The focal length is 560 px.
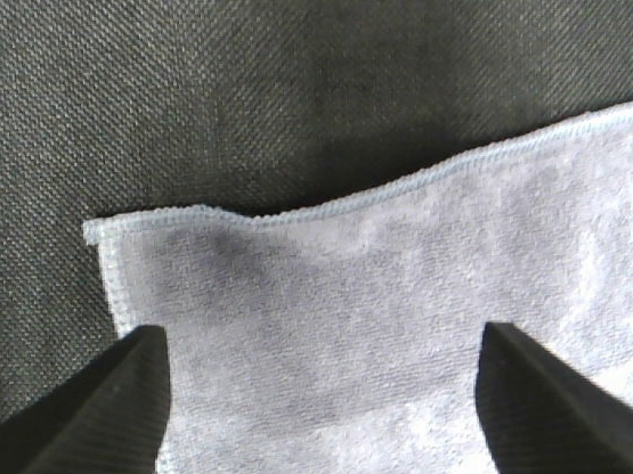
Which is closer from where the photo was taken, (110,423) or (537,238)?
(110,423)

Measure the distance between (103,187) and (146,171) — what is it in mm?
14

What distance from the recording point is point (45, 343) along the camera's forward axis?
181 mm

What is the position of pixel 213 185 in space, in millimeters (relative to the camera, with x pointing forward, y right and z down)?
(176, -32, -16)

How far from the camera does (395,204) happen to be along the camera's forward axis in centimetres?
18.0

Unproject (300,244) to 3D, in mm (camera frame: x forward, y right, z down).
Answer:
(180, -5, 2)

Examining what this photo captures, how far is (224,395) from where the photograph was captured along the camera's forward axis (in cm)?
18.7

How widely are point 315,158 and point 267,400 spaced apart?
81 mm

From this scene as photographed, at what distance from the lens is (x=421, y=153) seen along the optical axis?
17.9cm

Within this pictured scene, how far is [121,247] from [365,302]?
0.079m

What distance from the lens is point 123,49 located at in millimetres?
168

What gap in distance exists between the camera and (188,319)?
182 millimetres

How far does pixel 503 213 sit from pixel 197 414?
0.119 m

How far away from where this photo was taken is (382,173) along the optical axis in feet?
0.587

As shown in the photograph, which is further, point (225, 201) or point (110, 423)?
point (225, 201)

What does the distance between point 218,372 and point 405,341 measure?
6.2 centimetres

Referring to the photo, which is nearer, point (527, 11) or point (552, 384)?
point (552, 384)

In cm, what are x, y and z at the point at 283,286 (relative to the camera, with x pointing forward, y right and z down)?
(18.2, -1.1, 1.6)

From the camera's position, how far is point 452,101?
0.580 ft

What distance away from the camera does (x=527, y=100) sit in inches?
7.02

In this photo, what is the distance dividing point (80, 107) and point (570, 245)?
161 mm
